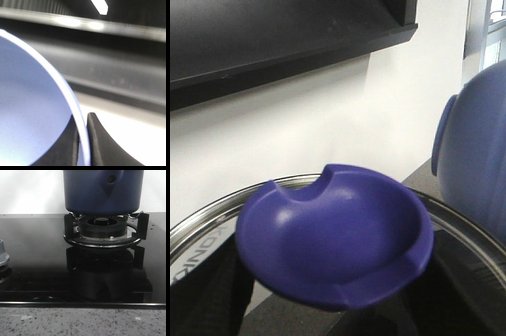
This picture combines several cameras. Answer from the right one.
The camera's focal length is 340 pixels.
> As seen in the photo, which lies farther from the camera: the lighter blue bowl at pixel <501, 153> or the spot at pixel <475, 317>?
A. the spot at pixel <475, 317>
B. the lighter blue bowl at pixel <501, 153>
B
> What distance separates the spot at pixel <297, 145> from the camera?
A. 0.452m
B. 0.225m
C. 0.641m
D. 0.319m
A
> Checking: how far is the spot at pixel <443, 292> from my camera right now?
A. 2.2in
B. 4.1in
B
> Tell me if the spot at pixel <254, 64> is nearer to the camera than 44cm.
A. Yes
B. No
A
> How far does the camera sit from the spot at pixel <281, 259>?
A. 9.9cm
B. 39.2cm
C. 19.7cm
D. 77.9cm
A
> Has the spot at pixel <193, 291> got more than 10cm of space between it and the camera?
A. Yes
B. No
B
